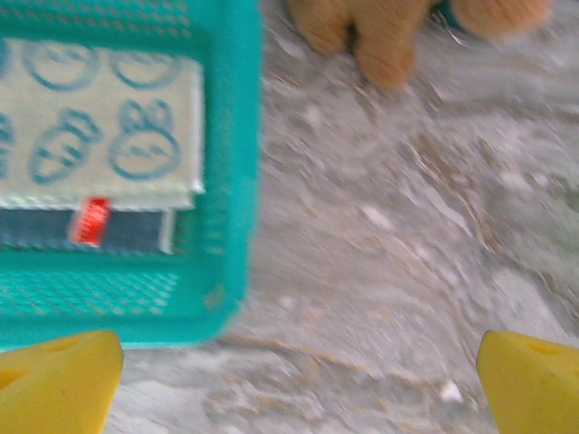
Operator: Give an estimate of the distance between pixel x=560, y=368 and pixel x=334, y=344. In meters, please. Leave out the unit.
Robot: 0.261
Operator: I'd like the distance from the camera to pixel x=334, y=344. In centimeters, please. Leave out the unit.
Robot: 31.6
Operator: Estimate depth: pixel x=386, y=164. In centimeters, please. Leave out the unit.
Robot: 33.9
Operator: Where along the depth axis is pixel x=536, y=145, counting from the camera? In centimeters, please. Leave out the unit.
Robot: 37.0
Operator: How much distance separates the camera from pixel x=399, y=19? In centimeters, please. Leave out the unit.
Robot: 27.3
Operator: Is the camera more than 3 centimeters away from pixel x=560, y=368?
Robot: Yep
